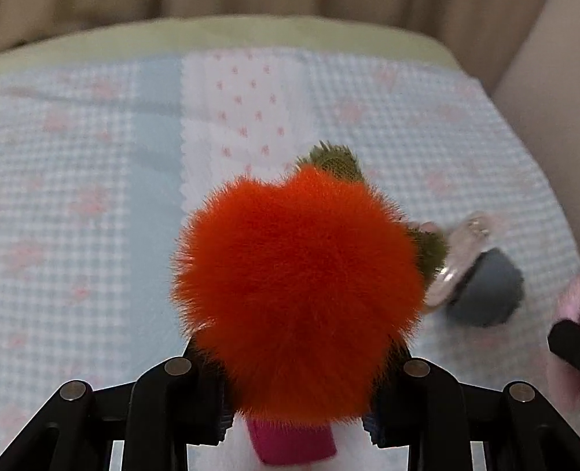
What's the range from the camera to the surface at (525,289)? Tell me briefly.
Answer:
Roughly 392 millimeters from the viewpoint.
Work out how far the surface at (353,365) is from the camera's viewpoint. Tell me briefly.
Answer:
I'd say 77 millimeters.
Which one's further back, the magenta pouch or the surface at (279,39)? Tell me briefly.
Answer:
It would be the surface at (279,39).
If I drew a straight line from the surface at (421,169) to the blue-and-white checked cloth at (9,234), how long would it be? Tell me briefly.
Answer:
530 millimeters or so.
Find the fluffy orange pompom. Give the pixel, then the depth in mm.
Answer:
(298,291), 77 millimeters
